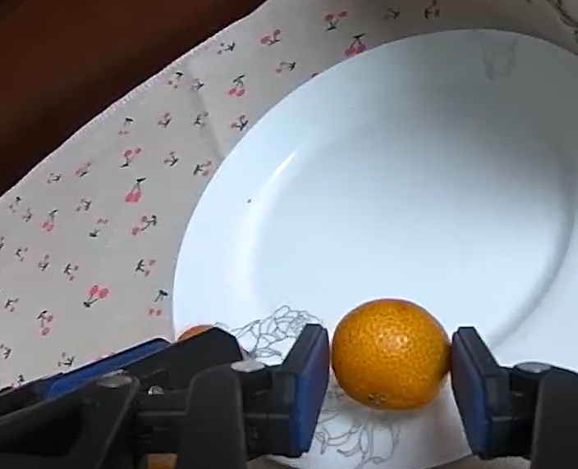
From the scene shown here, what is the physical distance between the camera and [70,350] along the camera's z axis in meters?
0.308

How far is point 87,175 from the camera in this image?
0.389 meters

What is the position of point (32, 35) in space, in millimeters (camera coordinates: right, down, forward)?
(-187, -136, 392)

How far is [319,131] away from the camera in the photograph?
0.288m

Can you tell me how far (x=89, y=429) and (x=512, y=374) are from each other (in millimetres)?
72

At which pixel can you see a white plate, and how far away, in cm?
(419, 203), 24.0 cm

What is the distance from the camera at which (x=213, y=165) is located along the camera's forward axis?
32.9 centimetres

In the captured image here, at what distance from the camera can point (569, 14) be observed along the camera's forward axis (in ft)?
0.690

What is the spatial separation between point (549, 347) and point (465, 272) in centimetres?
4.8

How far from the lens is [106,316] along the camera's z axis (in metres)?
0.307

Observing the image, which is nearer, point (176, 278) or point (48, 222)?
point (176, 278)

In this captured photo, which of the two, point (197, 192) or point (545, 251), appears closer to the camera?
point (545, 251)

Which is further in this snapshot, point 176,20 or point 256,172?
point 176,20

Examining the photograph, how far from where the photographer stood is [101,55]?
0.415m

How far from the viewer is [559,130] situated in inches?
8.46

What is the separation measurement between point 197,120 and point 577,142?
0.225 m

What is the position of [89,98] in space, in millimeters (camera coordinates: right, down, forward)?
(-153, -100, 439)

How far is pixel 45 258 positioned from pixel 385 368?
0.935ft
